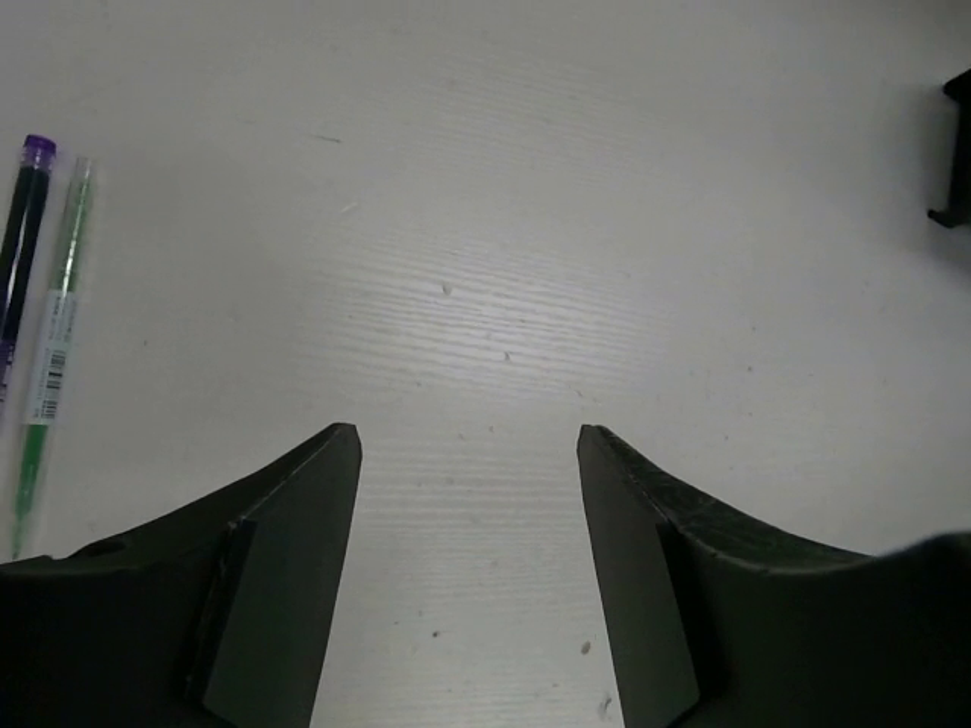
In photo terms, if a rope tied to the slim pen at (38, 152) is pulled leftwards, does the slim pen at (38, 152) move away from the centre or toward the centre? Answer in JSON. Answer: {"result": "away from the centre"}
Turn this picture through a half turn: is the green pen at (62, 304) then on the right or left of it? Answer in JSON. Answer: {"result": "right"}
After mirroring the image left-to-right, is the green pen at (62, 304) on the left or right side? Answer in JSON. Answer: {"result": "right"}
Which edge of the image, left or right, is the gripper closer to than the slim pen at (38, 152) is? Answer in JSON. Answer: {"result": "right"}
